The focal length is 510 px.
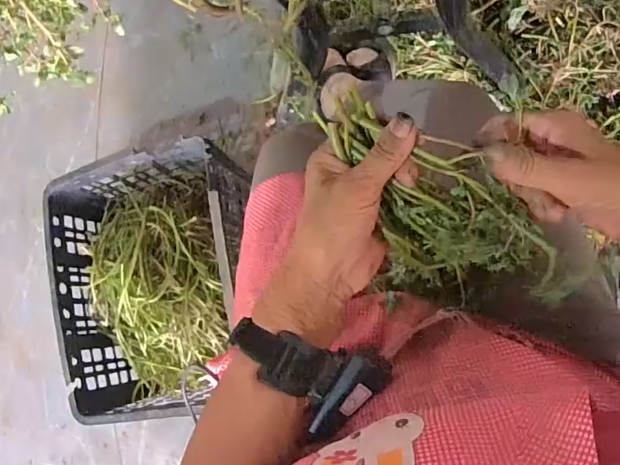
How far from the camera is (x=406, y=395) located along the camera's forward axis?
311mm

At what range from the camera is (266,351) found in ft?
1.02

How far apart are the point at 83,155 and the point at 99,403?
0.67 metres

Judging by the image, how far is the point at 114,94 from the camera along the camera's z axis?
49.22 inches

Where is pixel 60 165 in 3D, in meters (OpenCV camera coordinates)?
(-0.674, -0.175, 1.238)

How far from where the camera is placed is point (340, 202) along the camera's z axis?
0.31m

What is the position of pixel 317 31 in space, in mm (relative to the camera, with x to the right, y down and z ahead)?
(5, -290, 693)

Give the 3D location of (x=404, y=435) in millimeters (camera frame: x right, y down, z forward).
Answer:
(48, 108, 251)

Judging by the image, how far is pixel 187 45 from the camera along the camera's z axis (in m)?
1.20

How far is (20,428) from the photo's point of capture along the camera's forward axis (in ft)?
3.67

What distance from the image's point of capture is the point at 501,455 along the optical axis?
0.22 meters

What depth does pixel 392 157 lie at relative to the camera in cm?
30.5

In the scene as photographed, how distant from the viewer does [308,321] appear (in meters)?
0.32
